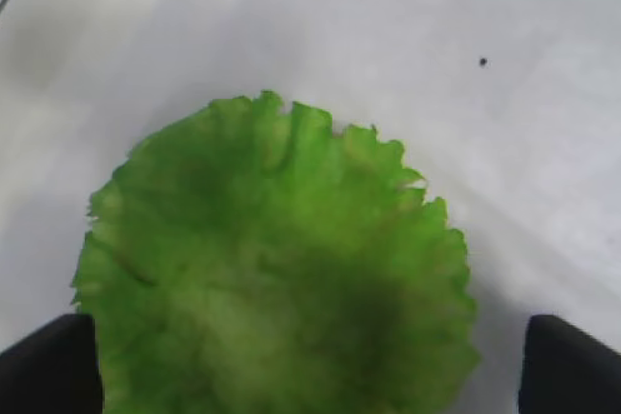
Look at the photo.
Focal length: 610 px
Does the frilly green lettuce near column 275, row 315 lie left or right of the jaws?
Horizontally, the frilly green lettuce near column 275, row 315 is offset from the gripper to the left.
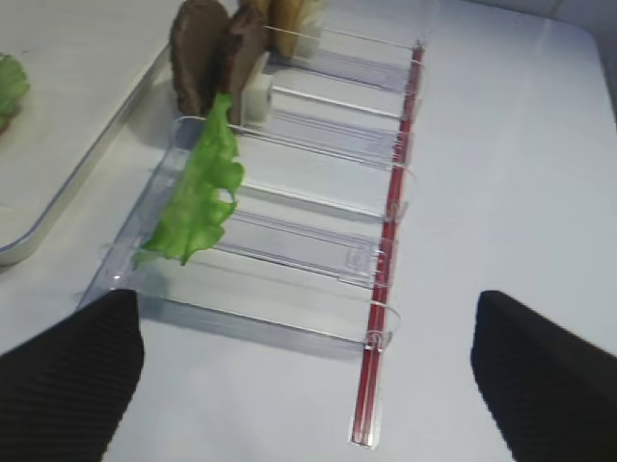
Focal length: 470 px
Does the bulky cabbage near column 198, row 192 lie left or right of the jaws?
Horizontally, the bulky cabbage near column 198, row 192 is offset from the gripper to the left.
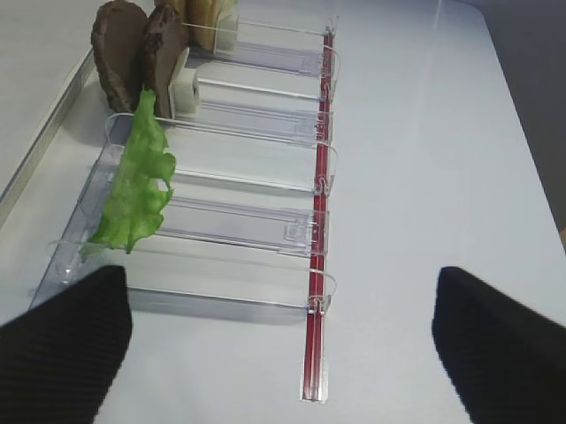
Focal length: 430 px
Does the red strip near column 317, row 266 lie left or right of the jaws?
Horizontally, the red strip near column 317, row 266 is offset from the gripper to the right.
